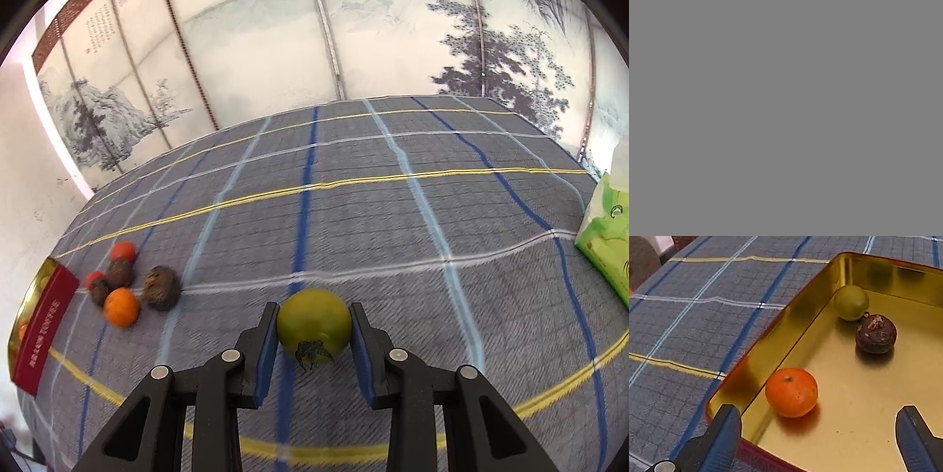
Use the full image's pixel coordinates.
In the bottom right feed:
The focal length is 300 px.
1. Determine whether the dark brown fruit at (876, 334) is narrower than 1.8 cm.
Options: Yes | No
No
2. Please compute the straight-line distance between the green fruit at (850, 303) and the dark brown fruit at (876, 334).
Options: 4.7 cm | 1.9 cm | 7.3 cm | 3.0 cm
4.7 cm
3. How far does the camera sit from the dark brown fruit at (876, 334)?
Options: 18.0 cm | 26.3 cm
26.3 cm
